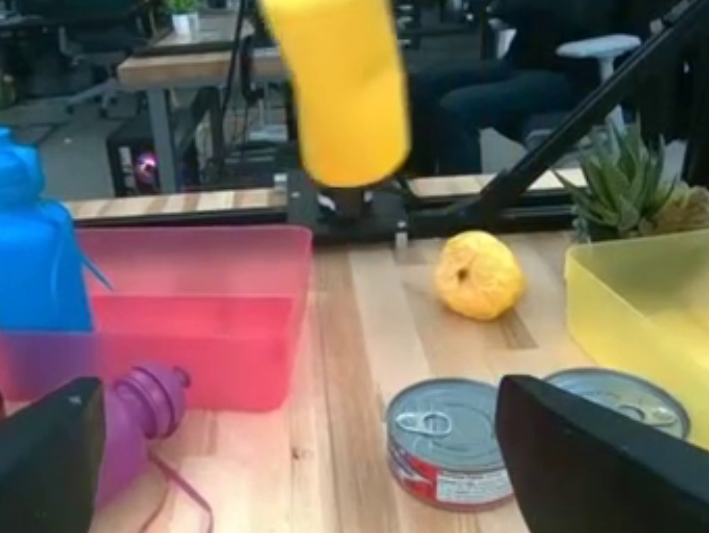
1. Seen from the camera, which is farther off, pixel <167, 342> or pixel <327, 40>? Use a full sentence.
Of pixel <167, 342> and pixel <327, 40>, the one sitting further away is pixel <167, 342>.
2. I need to know if pixel <17, 19> is closer than 900 centimetres to the camera. Answer yes or no.
yes
3. Can you estimate how far pixel <167, 342> is from pixel <244, 261>? Use a full sentence.
Measured in 3D, the distance from pixel <244, 261> to pixel <167, 342> is 19 centimetres.
4. Pixel <331, 267> — depth? Use a full sentence.
The picture puts pixel <331, 267> at a depth of 67 centimetres.
5. Which is further into the scene, pixel <244, 261> or pixel <352, 23>? Use a full sentence.
Depth comparison of pixel <244, 261> and pixel <352, 23>: the farther is pixel <244, 261>.
6. Depth of pixel <396, 223> from the viewer? Use a full sentence.
Pixel <396, 223> sits 71 centimetres from the camera.
7. Estimate the distance that separates pixel <352, 23> and pixel <17, 19>. Use a full sentence.
Measured point to point, pixel <352, 23> and pixel <17, 19> are 388 centimetres apart.
